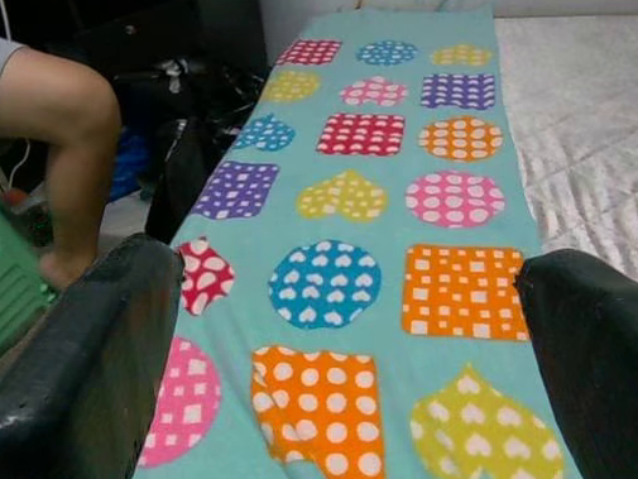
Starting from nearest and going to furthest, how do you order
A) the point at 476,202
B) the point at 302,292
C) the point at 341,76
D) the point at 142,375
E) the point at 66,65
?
the point at 142,375 < the point at 302,292 < the point at 476,202 < the point at 66,65 < the point at 341,76

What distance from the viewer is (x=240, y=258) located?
0.631m

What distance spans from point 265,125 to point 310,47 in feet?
1.132

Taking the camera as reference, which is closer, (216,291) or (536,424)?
(536,424)

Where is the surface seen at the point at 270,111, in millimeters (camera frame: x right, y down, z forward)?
(-86, -230, 919)

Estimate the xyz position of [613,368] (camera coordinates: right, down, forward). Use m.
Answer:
(0.041, 0.018, 0.071)

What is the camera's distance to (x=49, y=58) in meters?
0.800

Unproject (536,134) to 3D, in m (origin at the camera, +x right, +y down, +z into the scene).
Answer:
(0.342, -0.164, 0.801)

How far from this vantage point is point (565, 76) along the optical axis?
0.945 meters

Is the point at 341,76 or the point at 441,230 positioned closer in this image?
the point at 441,230

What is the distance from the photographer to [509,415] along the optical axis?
0.447 m

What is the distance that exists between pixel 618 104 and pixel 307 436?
30.15 inches

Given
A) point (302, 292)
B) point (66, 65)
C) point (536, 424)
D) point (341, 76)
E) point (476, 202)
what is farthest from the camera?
point (341, 76)

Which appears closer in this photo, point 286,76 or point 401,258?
point 401,258

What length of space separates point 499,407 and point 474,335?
0.269 ft

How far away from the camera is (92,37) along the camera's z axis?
108.4 centimetres

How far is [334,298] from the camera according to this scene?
0.570m

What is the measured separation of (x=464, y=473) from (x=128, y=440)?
0.401 metres

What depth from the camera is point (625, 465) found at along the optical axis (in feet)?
0.227

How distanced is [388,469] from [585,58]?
916 mm

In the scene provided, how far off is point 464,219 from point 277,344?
29.5 cm

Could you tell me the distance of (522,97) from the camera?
35.27 inches

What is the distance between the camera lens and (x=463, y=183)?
0.713m
